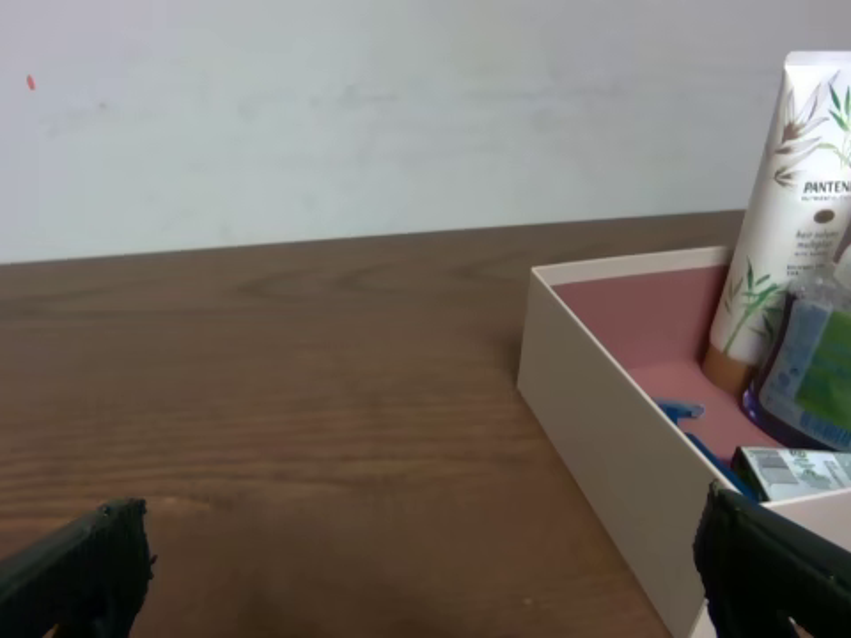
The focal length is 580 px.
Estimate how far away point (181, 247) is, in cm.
59.9
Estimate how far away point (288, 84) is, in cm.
53.5
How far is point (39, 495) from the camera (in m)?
0.319
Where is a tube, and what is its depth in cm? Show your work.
Location: (807, 169)
Endpoints: (751, 190), (845, 233)
Size in the image = sqrt((845 - 751)^2 + (233 - 190)^2) = 103 px
Actual size ≈ 5.9 cm
Depth = focal length * actual size / size in the image = 580 * 5.9 / 103 = 33.2 cm
